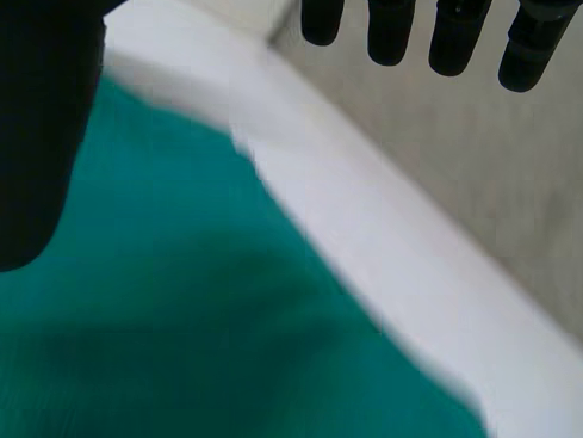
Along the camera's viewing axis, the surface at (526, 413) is 0.383 m out.
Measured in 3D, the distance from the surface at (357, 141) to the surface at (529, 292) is 0.341 m.
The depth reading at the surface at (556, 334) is 0.570 m.
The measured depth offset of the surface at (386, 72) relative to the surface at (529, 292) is 0.169 m.
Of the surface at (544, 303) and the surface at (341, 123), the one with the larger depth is the surface at (341, 123).
